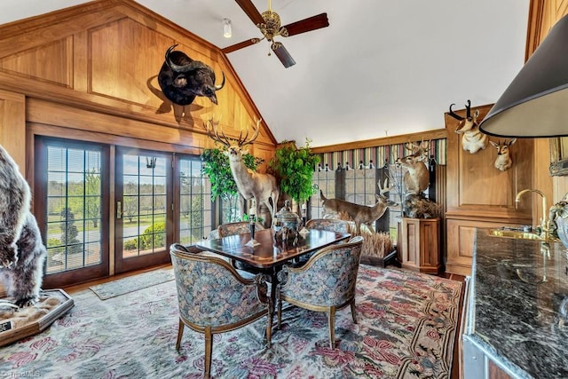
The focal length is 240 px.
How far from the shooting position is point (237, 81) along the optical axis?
5.49 meters

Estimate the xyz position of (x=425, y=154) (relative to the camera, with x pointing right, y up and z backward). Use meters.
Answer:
(2.56, 0.63, -4.42)

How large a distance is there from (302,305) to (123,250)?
329 centimetres

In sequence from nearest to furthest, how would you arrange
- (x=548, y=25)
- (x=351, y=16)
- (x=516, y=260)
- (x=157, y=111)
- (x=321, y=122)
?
(x=516, y=260)
(x=548, y=25)
(x=351, y=16)
(x=157, y=111)
(x=321, y=122)

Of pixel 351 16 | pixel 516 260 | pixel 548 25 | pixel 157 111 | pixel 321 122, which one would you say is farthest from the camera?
pixel 321 122

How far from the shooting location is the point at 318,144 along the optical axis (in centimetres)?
598

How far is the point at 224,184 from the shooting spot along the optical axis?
4727 millimetres

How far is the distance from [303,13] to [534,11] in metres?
2.77

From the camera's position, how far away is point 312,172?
5797 mm

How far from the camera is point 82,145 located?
11.6ft

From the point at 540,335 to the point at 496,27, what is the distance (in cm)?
387

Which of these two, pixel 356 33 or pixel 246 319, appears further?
pixel 356 33

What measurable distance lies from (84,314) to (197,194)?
2590 mm

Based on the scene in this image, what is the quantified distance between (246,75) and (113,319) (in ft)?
15.8

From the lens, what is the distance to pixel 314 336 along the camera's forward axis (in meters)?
2.23

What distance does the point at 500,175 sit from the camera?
3738 millimetres

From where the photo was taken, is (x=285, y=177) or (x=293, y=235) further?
(x=285, y=177)

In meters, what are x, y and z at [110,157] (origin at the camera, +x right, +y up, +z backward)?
(-2.67, 0.49, -3.75)

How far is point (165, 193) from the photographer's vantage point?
442 centimetres

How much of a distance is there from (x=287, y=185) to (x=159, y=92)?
10.2 feet

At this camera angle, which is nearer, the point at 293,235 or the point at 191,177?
the point at 293,235

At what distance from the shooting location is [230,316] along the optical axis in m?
1.83

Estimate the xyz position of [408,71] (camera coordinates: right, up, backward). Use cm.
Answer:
(196, 186, -384)
